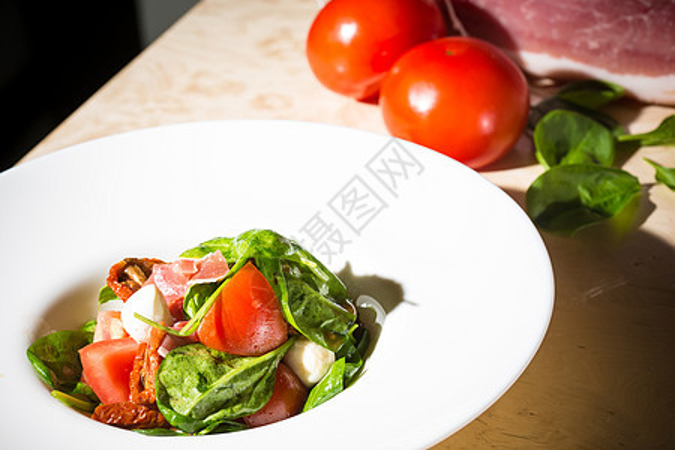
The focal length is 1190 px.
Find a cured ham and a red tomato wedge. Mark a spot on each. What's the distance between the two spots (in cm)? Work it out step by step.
Cured ham: at (186, 278), depth ≈ 48.5 cm
Red tomato wedge: at (245, 317), depth ≈ 46.4 cm
Offset across the image ≈ 2.9 cm
Depth offset = 48.5 - 46.4 = 2.1 cm
Distance = √(offset across the image² + depth offset²) = √(2.9² + 2.1²) = 3.6 cm
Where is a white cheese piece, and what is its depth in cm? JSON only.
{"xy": [147, 309], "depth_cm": 47.4}
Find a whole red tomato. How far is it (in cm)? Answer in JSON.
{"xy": [456, 99], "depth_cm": 60.5}
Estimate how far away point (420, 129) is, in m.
0.617
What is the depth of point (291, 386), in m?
0.473
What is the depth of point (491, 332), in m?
0.436
